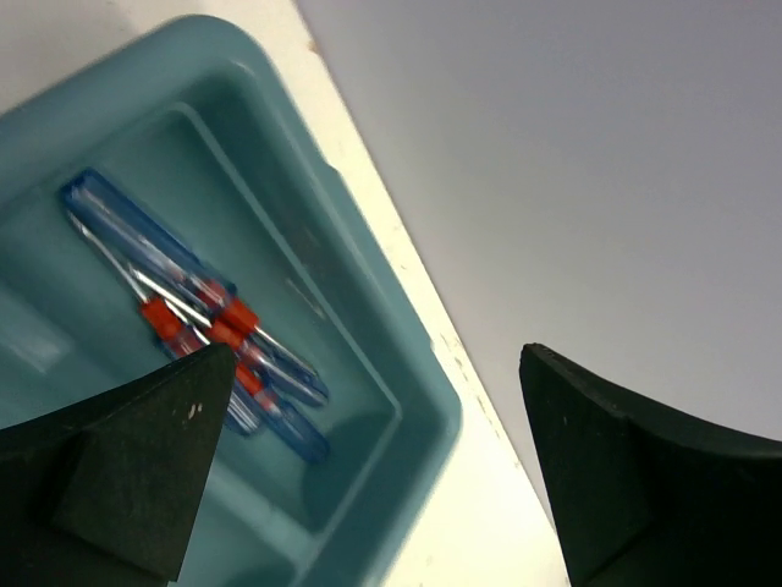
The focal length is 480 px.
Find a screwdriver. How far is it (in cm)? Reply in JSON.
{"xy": [99, 204], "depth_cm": 21.4}
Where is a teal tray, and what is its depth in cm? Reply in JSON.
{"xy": [186, 116], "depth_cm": 20.7}
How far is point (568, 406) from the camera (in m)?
0.109
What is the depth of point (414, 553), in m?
0.474
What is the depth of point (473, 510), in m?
0.555
